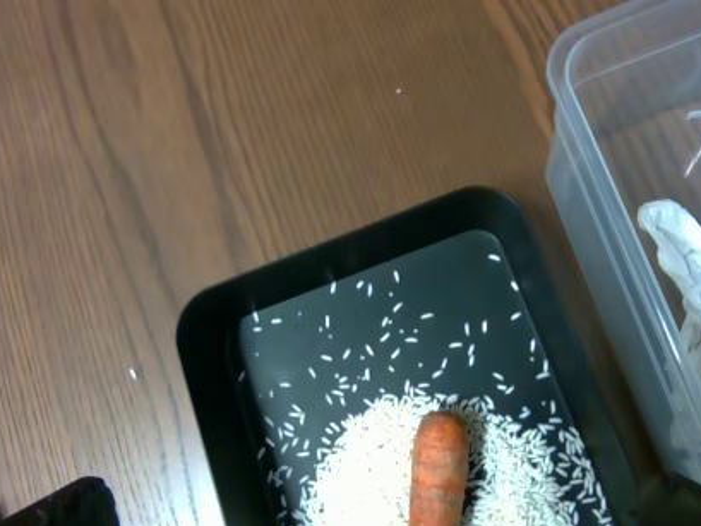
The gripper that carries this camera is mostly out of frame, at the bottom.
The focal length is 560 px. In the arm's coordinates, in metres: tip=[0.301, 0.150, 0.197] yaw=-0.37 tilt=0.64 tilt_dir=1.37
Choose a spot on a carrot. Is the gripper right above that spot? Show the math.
Carrot: at (439, 480)
Going straight down, the gripper lands at: (416, 441)
Error right in the picture ≈ 0.010 m
Error up in the picture ≈ -0.018 m
Picture right, in the arm's axes = (cos(yaw), sin(yaw)) = (cos(-0.37), sin(-0.37)) = (0.932, -0.362)
Picture up, in the arm's axes = (-sin(yaw), cos(yaw)) = (0.362, 0.932)
Move = error right × picture right + error up × picture up = 0.010 × (0.932, -0.362) + (-0.018) × (0.362, 0.932) = (0.003, -0.020) m
New position = tip + move = (0.301, 0.150) + (0.003, -0.020) = (0.304, 0.130) m
Distance to move = √(0.003² + (-0.020)²) = 0.02022 m
Lined up (within 0.02 m)? 0.02022 ≥ 0.02, so no
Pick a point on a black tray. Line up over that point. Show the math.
Black tray: at (244, 352)
Going straight down, the gripper lands at: (416, 441)
Error right in the picture ≈ -0.100 m
Error up in the picture ≈ 0.047 m
Picture right, in the arm's axes = (cos(yaw), sin(yaw)) = (cos(-0.37), sin(-0.37)) = (0.932, -0.362)
Picture up, in the arm's axes = (-sin(yaw), cos(yaw)) = (0.362, 0.932)
Move = error right × picture right + error up × picture up = -0.100 × (0.932, -0.362) + 0.047 × (0.362, 0.932) = (-0.076, 0.080) m
New position = tip + move = (0.301, 0.150) + (-0.076, 0.080) = (0.225, 0.230) m
Distance to move = √((-0.076)² + 0.080²) = 0.110 m
Lined up to begin with (within 0.02 m)? 0.110 ≥ 0.02, so no
